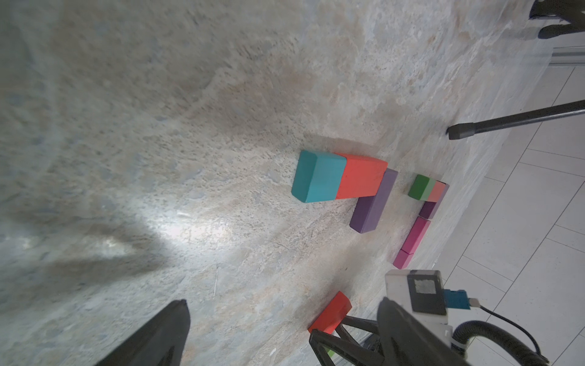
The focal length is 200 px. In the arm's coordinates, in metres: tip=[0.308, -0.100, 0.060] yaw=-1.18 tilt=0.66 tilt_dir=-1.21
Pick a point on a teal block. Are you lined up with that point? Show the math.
Teal block: at (318, 177)
Going straight down, the gripper lands at: (238, 248)
Offset right in the image ≈ 0.050 m
Offset up in the image ≈ 0.038 m
Image right, in the arm's axes = (cos(yaw), sin(yaw)) = (cos(-1.18), sin(-1.18)) = (0.381, -0.925)
Image up, in the arm's axes = (-sin(yaw), cos(yaw)) = (0.925, 0.381)
Move = offset right * image right + offset up * image up = 0.050 * (0.381, -0.925) + 0.038 * (0.925, 0.381) = (0.054, -0.032) m
Target = tip + move = (0.308, -0.100) + (0.054, -0.032) = (0.362, -0.132) m
Length of the move = sqrt(0.054^2 + (-0.032)^2) = 0.063 m
Lined up (within 0.02 m)? 0.063 >= 0.02, so no
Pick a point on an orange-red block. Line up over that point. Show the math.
Orange-red block: at (361, 177)
Going straight down, the gripper lands at: (238, 248)
Offset right in the image ≈ 0.096 m
Offset up in the image ≈ 0.025 m
Image right, in the arm's axes = (cos(yaw), sin(yaw)) = (cos(-1.18), sin(-1.18)) = (0.381, -0.925)
Image up, in the arm's axes = (-sin(yaw), cos(yaw)) = (0.925, 0.381)
Move = offset right * image right + offset up * image up = 0.096 * (0.381, -0.925) + 0.025 * (0.925, 0.381) = (0.060, -0.079) m
Target = tip + move = (0.308, -0.100) + (0.060, -0.079) = (0.368, -0.179) m
Length of the move = sqrt(0.060^2 + (-0.079)^2) = 0.099 m
Lined up already (within 0.02 m)? 0.099 >= 0.02, so no
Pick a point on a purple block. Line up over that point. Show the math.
Purple block: at (373, 206)
Going straight down, the gripper lands at: (238, 248)
Offset right in the image ≈ 0.126 m
Offset up in the image ≈ -0.010 m (measured parallel to the ground, though from here the point appears above the landing spot)
Image right, in the arm's axes = (cos(yaw), sin(yaw)) = (cos(-1.18), sin(-1.18)) = (0.381, -0.925)
Image up, in the arm's axes = (-sin(yaw), cos(yaw)) = (0.925, 0.381)
Move = offset right * image right + offset up * image up = 0.126 * (0.381, -0.925) + (-0.010) * (0.925, 0.381) = (0.039, -0.120) m
Target = tip + move = (0.308, -0.100) + (0.039, -0.120) = (0.347, -0.220) m
Length of the move = sqrt(0.039^2 + (-0.120)^2) = 0.126 m
Lined up already (within 0.02 m)? 0.126 >= 0.02, so no
